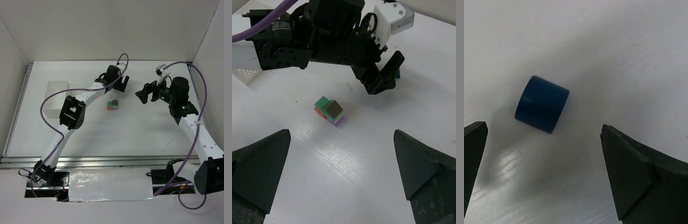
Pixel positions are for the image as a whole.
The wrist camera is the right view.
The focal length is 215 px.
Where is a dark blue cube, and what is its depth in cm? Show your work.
Position in the image: (541, 104)
Opposite edges: (531, 126), (550, 82)
Apparent size = √((550 - 531)² + (126 - 82)²) = 48 px
Actual size ≈ 3.5 cm
Distance = focal length · actual size / apparent size = 215 · 3.5 / 48 = 15.7 cm
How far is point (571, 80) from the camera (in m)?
0.166
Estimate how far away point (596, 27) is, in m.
0.169
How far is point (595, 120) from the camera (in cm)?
16.5
